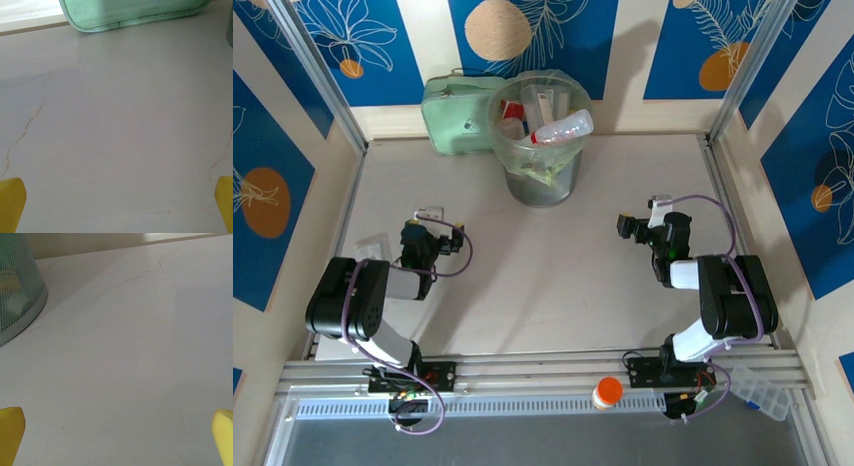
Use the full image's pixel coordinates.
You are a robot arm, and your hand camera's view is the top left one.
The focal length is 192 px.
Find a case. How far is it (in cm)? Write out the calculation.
Pixel: (130, 12)
Opposite edges: (65, 16), (188, 16)
Size in the image = 188 - 65 = 123 px
True size ≈ 21.3 cm
Distance = focal length · true size / size in the image = 192 · 21.3 / 123 = 33.2 cm
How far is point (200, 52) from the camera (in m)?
0.265
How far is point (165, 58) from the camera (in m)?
0.265
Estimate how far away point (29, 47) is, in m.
0.332
